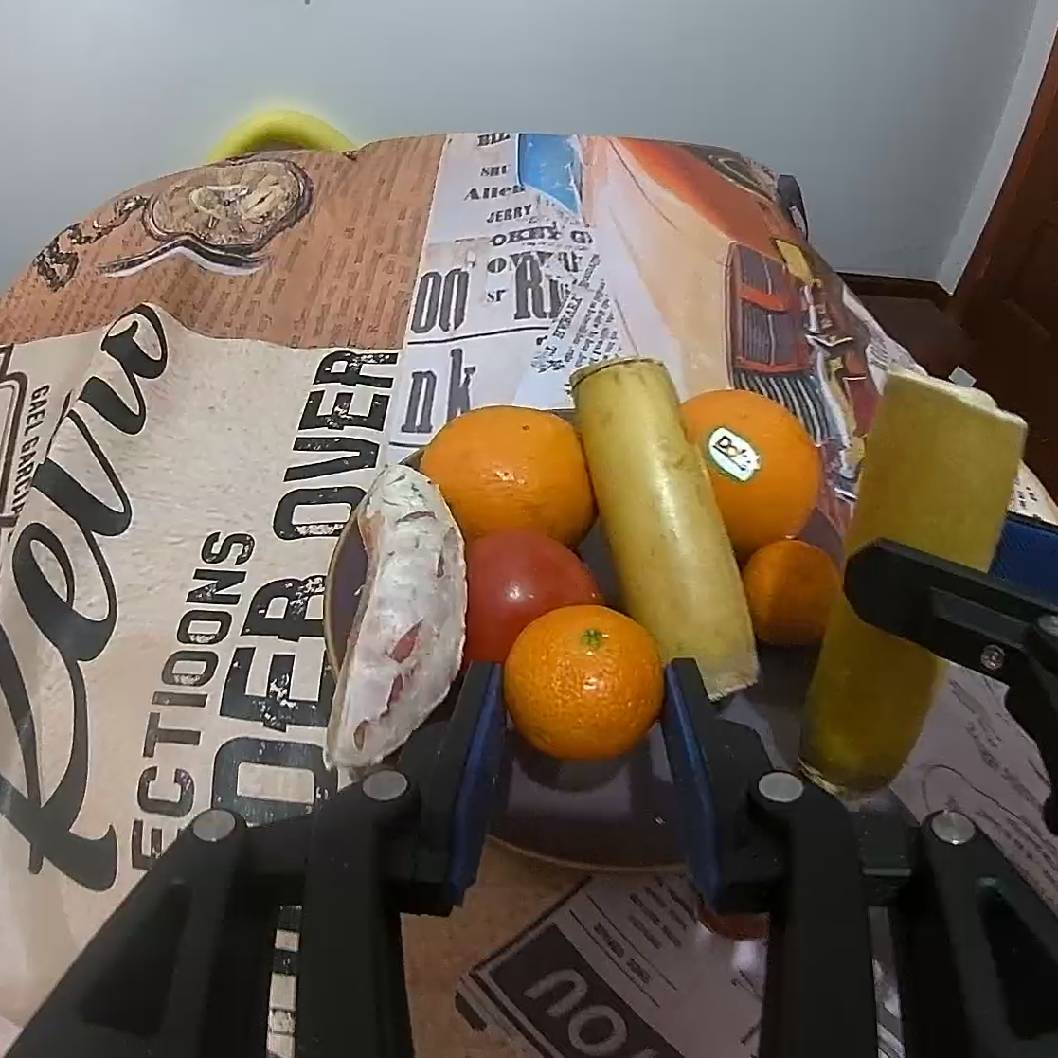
Query: Suppose a toss meant for the pink-white slice near (403, 600) hit the yellow cut stalk near (662, 524) instead. Did it go wide to the left or right of the target, as seen by the camera? Format: JSON
Result: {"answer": "right"}
Query: If you stuck a marker halfway between the small mandarin near (583, 680) and the pink-white slice near (403, 600), which side of the marker would the small mandarin near (583, 680) be on, left or right? Format: JSON
Result: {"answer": "right"}
Query: Would an on-camera flash light the yellow cut stalk near (662, 524) less strongly than the small mandarin near (583, 680)? Format: JSON
Result: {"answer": "yes"}
